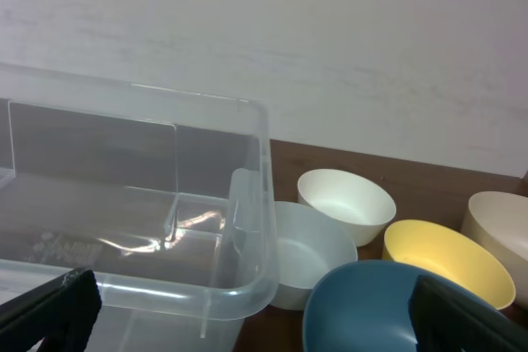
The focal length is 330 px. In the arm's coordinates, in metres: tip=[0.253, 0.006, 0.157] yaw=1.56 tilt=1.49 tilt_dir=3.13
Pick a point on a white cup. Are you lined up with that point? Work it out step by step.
White cup: at (338, 192)
Spot straight below the gripper: below the picture
Error right in the picture ≈ 0.137 m
Error up in the picture ≈ 0.324 m
Picture right, in the arm's axes = (cos(yaw), sin(yaw)) = (cos(1.56), sin(1.56)) = (0.011, 1.000)
Picture up, in the arm's axes = (-sin(yaw), cos(yaw)) = (-1.000, 0.011)
Move = error right · picture right + error up · picture up = 0.137 · (0.011, 1.000) + 0.324 · (-1.000, 0.011) = (-0.322, 0.141) m
New position = tip + move = (0.253, 0.006) + (-0.322, 0.141) = (-0.069, 0.147) m
Distance to move = √((-0.322)² + 0.141²) = 0.352 m
Lined up (within 0.02 m)? 0.352 ≥ 0.02, so no
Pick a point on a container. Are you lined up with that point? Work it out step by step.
Container: at (102, 174)
Spot straight below the gripper: below the picture
Error right in the picture ≈ -0.166 m
Error up in the picture ≈ 0.272 m
Picture right, in the arm's axes = (cos(yaw), sin(yaw)) = (cos(1.56), sin(1.56)) = (0.011, 1.000)
Picture up, in the arm's axes = (-sin(yaw), cos(yaw)) = (-1.000, 0.011)
Move = error right · picture right + error up · picture up = -0.166 · (0.011, 1.000) + 0.272 · (-1.000, 0.011) = (-0.274, -0.163) m
New position = tip + move = (0.253, 0.006) + (-0.274, -0.163) = (-0.021, -0.157) m
Distance to move = √((-0.274)² + (-0.163)²) = 0.319 m
Lined up (within 0.02 m)? 0.319 ≥ 0.02, so no
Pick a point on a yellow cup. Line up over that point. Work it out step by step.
Yellow cup: at (425, 245)
Spot straight below the gripper: below the picture
Error right in the picture ≈ 0.217 m
Error up in the picture ≈ 0.224 m
Picture right, in the arm's axes = (cos(yaw), sin(yaw)) = (cos(1.56), sin(1.56)) = (0.011, 1.000)
Picture up, in the arm's axes = (-sin(yaw), cos(yaw)) = (-1.000, 0.011)
Move = error right · picture right + error up · picture up = 0.217 · (0.011, 1.000) + 0.224 · (-1.000, 0.011) = (-0.222, 0.219) m
New position = tip + move = (0.253, 0.006) + (-0.222, 0.219) = (0.031, 0.225) m
Distance to move = √((-0.222)² + 0.219²) = 0.312 m
Already lined up (within 0.02 m)? 0.312 ≥ 0.02, so no
